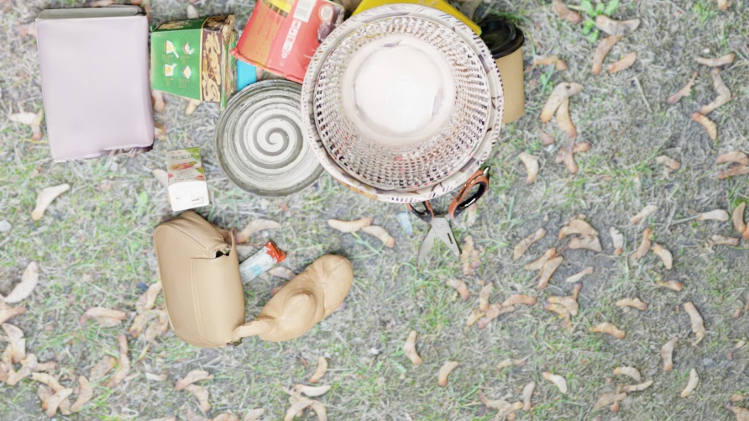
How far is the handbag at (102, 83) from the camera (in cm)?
104.7
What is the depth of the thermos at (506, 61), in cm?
112.6
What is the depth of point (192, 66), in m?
1.002
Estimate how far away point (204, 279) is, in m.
1.104
